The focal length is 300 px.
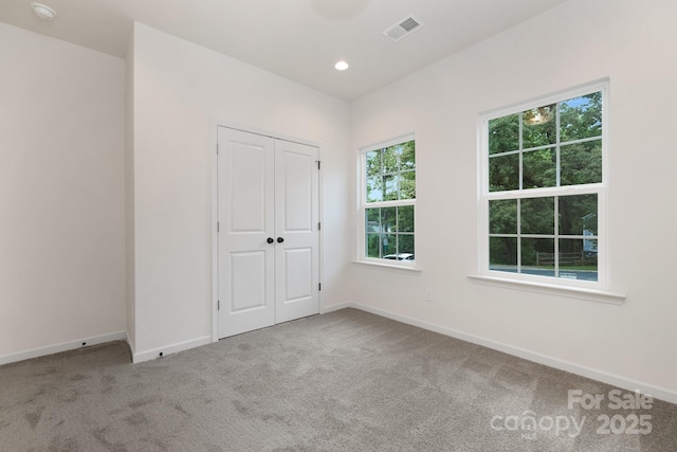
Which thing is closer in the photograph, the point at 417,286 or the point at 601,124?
the point at 601,124

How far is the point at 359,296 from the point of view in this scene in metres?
4.12

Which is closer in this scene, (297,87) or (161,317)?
(161,317)

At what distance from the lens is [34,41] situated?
2.70m

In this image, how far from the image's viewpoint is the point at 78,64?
9.52ft

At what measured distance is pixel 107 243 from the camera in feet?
10.1

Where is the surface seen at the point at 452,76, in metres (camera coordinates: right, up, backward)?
(1.17, 1.54, -3.07)

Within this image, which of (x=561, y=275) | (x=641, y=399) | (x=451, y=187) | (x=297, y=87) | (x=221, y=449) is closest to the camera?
(x=221, y=449)

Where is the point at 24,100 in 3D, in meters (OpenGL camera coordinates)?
(-2.81, 1.13, -2.67)

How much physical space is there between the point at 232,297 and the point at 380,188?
2.27 metres

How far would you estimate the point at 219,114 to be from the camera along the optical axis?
3049 millimetres

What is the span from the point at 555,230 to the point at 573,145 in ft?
2.26

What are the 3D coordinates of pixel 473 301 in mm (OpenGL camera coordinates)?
(1320, -735, -2920)

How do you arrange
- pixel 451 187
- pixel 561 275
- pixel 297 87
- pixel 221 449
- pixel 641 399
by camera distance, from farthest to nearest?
pixel 297 87 > pixel 451 187 > pixel 561 275 > pixel 641 399 > pixel 221 449

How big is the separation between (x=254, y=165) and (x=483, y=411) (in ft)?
9.67

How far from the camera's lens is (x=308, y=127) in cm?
378

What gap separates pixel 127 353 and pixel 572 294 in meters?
3.85

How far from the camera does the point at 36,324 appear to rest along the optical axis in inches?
107

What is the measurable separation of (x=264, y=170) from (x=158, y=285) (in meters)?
1.56

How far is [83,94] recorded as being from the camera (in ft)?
9.62

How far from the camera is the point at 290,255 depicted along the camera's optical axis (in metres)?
3.60

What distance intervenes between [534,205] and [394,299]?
1.83 metres
